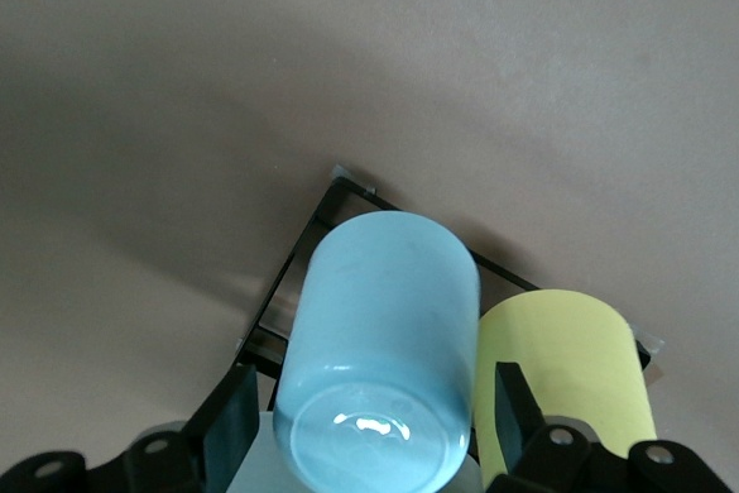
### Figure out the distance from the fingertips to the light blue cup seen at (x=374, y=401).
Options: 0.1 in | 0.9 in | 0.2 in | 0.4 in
0.9 in

